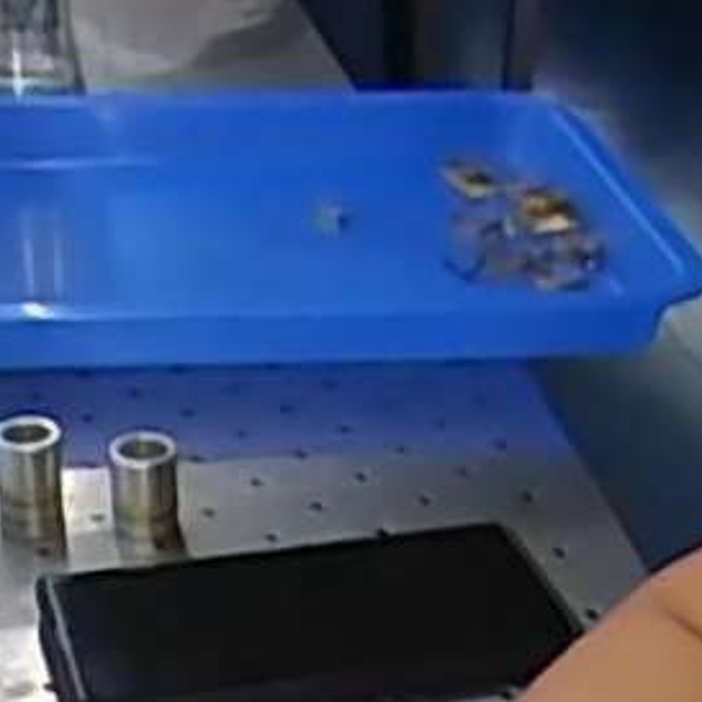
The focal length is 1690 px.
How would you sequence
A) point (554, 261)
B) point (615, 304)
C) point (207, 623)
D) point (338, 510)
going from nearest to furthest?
point (207, 623), point (338, 510), point (615, 304), point (554, 261)

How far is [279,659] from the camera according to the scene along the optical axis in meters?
0.502

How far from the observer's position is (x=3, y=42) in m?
1.049

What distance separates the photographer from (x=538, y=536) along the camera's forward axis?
59.7 cm

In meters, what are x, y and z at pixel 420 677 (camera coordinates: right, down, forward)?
(0.021, 0.099, 0.505)

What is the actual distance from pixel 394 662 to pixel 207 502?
0.390 ft

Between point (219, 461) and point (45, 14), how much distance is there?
2.207 ft

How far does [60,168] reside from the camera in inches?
36.10

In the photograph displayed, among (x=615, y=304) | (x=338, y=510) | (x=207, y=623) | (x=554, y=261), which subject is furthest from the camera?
(x=554, y=261)

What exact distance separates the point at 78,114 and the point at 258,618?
0.471 metres

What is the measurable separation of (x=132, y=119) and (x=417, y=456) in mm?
355

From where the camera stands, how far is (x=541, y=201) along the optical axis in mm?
864

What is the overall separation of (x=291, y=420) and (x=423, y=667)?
0.182 metres

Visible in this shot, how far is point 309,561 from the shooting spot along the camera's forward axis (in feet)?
1.850

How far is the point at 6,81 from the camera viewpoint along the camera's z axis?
1.018 m

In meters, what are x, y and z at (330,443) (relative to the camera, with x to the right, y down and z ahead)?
(-0.008, 0.035, 0.648)

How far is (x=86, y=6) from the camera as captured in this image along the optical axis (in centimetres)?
129.9

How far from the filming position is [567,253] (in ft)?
2.711

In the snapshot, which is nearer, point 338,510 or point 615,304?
point 338,510

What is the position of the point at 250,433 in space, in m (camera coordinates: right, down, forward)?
(-0.039, 0.032, 0.654)

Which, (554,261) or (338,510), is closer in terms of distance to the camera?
(338,510)

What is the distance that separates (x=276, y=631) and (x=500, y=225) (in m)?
0.380
